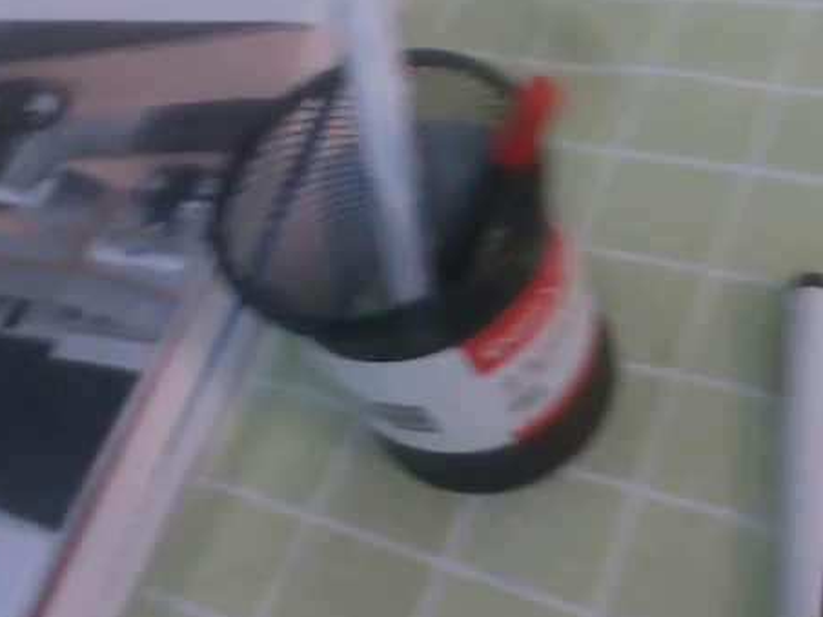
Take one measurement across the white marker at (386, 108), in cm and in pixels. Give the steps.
Real size ~ 1.3 cm
Endpoints: (360, 113), (410, 104)
Size in the image = sqrt((410 - 360)**2 + (113 - 104)**2) = 51 px
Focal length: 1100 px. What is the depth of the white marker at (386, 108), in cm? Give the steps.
Depth = focal length * real size / size in the image = 1100 * 1.3 / 51 = 28.0 cm
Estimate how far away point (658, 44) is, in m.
0.421
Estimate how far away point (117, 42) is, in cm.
39.4
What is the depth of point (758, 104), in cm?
39.0
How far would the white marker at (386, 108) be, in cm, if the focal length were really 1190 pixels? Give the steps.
Depth = focal length * real size / size in the image = 1190 * 1.3 / 51 = 30.3 cm
